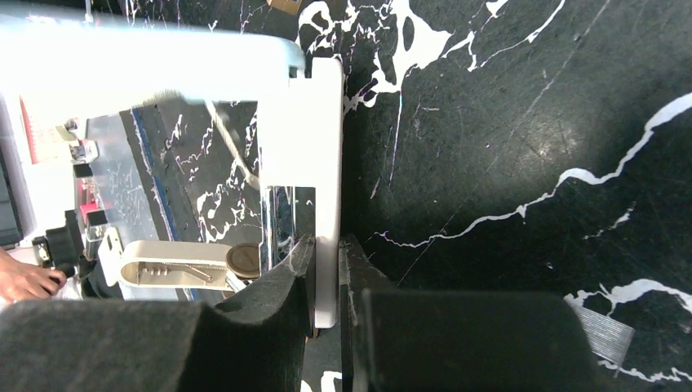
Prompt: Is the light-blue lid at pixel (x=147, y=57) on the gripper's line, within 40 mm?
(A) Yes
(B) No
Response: (B)

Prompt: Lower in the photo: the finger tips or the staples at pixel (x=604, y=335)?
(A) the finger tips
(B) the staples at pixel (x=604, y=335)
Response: (B)

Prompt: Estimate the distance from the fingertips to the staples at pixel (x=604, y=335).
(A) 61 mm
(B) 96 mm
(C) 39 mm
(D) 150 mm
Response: (B)

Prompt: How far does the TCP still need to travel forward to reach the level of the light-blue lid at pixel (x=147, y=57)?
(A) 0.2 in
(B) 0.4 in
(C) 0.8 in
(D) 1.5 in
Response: (C)

